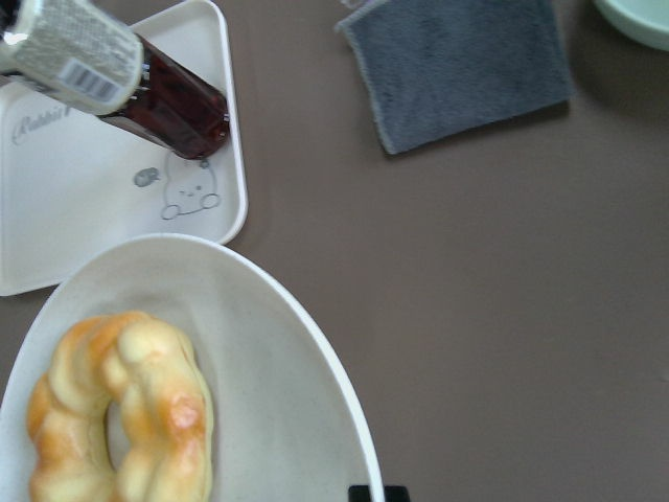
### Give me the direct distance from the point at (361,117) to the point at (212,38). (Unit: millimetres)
163

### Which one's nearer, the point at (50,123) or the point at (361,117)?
point at (361,117)

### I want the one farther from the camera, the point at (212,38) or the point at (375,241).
point at (212,38)

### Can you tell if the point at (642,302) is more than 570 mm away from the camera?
No

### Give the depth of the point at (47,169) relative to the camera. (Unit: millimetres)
480

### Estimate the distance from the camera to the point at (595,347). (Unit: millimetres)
282

